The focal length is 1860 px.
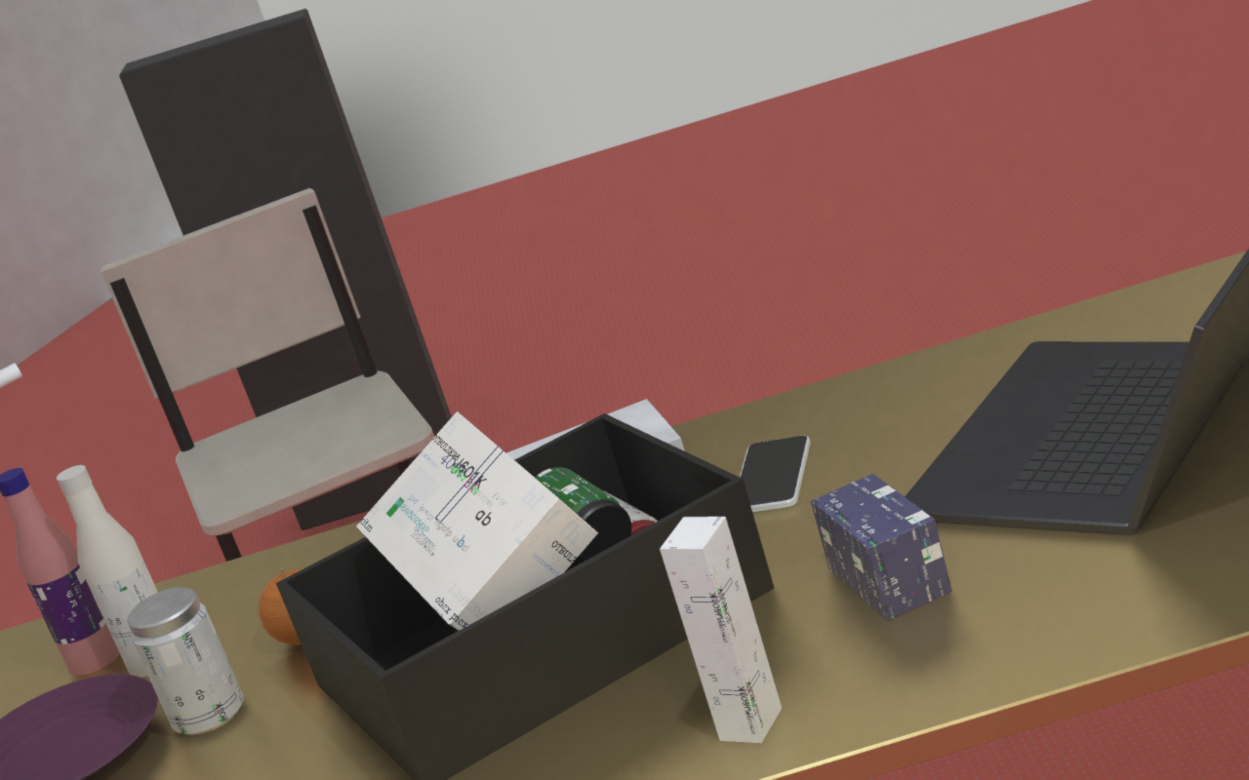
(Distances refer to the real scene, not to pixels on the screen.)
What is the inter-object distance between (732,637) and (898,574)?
21.0cm

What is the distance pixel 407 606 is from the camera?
1848mm

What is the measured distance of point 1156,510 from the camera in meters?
1.688

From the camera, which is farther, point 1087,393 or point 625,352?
point 625,352

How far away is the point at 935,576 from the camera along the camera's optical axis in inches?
64.95

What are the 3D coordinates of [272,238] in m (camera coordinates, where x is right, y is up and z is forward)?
(-0.666, 0.287, 3.523)

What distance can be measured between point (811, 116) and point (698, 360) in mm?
1765

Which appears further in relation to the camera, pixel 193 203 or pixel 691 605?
pixel 193 203

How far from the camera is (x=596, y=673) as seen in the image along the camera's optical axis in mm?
1671

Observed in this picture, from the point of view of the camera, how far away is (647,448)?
1846 millimetres

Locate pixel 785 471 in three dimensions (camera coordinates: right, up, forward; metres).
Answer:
(0.167, -0.085, 1.940)

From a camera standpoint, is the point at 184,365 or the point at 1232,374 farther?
the point at 184,365

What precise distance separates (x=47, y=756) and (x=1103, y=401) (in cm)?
111.1

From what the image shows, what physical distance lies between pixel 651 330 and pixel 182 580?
2.679m

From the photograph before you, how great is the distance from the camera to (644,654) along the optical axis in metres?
1.693

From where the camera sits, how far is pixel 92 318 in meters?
6.182

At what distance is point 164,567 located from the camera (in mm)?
4244
